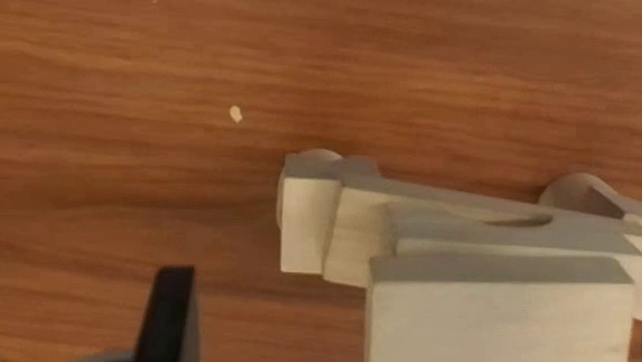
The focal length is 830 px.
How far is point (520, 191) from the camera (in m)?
0.31
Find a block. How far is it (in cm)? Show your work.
Pixel: (490, 323)
Edge pixels: (366, 321), (631, 326)
Size in pixels = √((631 - 366)² + (326 - 321)²) = 265 px
Physical size ≈ 5.9 cm
Distance = focal length · physical size / size in pixels = 830 · 5.9 / 265 = 18.5 cm
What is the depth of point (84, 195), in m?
0.32
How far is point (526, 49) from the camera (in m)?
0.30
